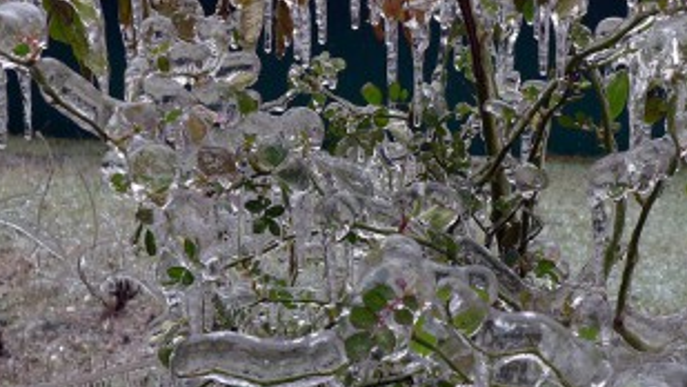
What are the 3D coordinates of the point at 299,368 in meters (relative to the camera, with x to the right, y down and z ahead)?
(-0.03, 0.13, 0.93)

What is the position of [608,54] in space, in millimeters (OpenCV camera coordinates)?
(279, -146, 1285)

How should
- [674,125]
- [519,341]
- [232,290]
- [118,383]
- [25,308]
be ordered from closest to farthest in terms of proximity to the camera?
[519,341] → [674,125] → [232,290] → [118,383] → [25,308]

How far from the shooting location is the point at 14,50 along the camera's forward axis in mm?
1085

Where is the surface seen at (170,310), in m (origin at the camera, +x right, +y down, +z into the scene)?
(-0.22, 0.15, 1.63)

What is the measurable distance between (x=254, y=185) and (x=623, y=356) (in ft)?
1.65

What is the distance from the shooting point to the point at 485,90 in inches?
54.0

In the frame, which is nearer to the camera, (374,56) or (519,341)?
(519,341)

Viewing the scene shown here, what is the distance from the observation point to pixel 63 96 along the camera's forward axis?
1201 mm

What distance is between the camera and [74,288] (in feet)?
17.6

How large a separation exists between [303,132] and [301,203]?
0.25ft

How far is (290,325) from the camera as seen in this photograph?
1727 millimetres

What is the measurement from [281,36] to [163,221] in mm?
389

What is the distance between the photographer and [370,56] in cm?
1228

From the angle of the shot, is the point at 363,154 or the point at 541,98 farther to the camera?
the point at 363,154

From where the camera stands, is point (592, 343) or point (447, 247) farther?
point (447, 247)

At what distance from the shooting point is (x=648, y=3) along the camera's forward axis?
1215 millimetres

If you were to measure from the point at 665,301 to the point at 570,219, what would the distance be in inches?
86.7

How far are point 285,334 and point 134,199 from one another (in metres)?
0.44

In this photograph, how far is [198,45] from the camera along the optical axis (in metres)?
1.27

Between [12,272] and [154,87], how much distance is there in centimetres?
551

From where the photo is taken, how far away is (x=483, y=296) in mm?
996

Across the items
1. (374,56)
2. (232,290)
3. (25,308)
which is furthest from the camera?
(374,56)
